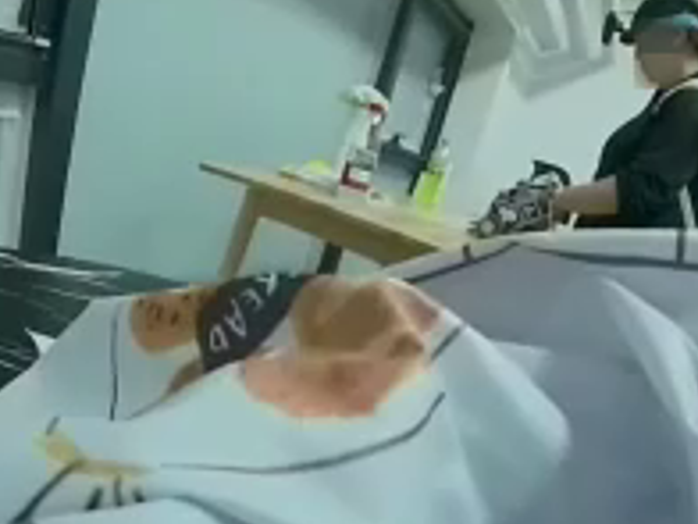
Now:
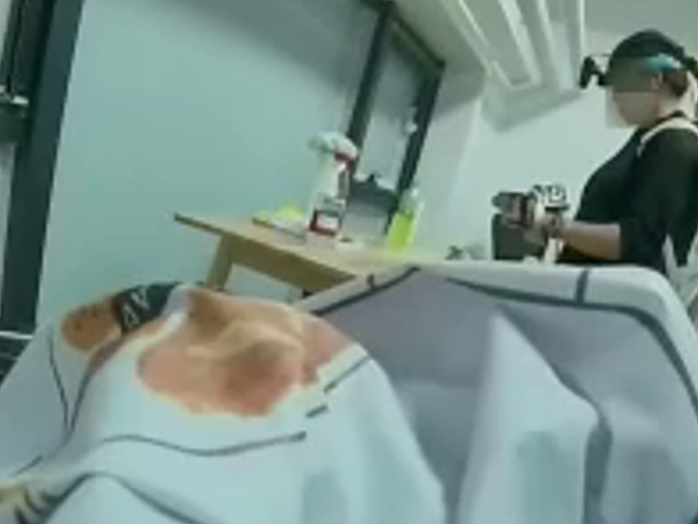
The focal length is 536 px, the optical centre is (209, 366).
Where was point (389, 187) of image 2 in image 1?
[413, 147]
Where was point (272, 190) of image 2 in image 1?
[298, 143]
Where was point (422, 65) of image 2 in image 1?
[450, 25]
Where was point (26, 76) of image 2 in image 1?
[49, 18]
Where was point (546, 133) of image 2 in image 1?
[573, 99]
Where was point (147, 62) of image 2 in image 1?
[174, 7]
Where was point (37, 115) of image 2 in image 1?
[60, 58]
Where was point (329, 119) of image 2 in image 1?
[358, 73]
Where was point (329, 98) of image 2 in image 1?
[356, 52]
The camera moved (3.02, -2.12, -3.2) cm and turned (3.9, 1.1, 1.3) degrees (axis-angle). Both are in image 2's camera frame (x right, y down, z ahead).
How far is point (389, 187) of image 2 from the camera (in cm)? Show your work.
In image 1: (413, 147)
Lens distortion: too large to triangulate
Estimated depth ~ 295.6 cm
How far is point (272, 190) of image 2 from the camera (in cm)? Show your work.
In image 1: (298, 143)
Lens distortion: too large to triangulate
Estimated depth ~ 205.8 cm
